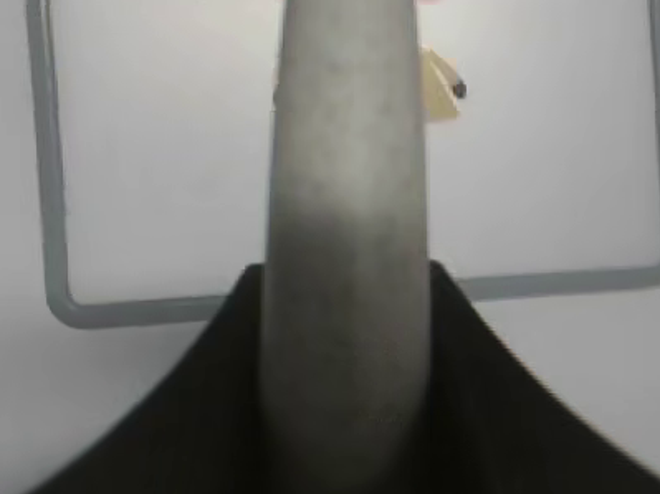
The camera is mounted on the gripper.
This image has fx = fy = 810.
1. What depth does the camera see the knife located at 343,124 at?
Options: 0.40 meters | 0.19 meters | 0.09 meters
0.09 meters
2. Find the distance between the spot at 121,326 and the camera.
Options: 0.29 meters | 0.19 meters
0.29 meters
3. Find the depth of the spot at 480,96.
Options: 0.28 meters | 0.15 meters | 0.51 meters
0.28 meters
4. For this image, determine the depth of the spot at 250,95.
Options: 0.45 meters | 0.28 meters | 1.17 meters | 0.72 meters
0.28 meters
